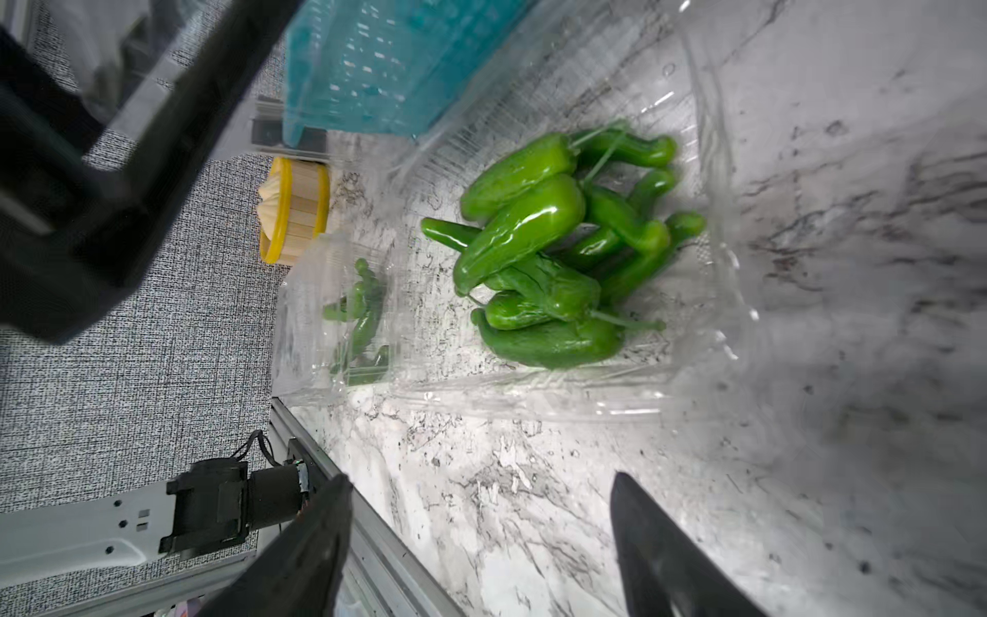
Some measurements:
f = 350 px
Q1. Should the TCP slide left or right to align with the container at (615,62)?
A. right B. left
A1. A

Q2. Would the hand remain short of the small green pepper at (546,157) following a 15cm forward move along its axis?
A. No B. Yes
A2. A

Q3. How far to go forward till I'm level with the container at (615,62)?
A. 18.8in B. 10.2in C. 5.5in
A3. C

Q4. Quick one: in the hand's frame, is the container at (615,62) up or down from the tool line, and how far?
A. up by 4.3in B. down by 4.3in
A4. A

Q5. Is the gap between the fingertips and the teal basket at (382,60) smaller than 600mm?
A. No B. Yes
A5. B

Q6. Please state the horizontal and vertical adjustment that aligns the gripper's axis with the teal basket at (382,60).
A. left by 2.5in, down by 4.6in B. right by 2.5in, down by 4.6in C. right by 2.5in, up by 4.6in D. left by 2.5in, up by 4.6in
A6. D

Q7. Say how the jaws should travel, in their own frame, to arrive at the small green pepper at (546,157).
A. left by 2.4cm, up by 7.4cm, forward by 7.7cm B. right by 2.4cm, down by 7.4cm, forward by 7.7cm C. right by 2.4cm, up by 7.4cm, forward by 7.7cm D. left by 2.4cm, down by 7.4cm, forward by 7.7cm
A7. C

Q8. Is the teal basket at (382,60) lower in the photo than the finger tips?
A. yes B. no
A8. B

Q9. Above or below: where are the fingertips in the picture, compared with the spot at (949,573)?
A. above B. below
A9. A

